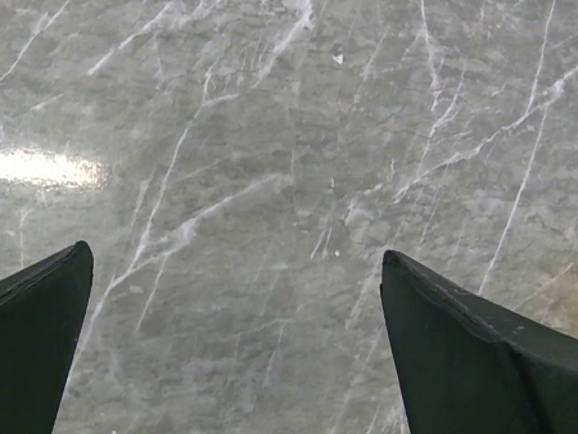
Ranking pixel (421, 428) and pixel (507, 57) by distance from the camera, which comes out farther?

pixel (507, 57)

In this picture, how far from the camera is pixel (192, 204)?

0.366 m

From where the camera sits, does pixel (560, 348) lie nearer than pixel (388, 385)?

yes

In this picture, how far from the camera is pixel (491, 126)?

0.465 m

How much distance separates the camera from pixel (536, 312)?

0.476 m

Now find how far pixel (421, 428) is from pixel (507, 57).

0.444 m

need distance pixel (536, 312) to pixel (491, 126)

0.175 m

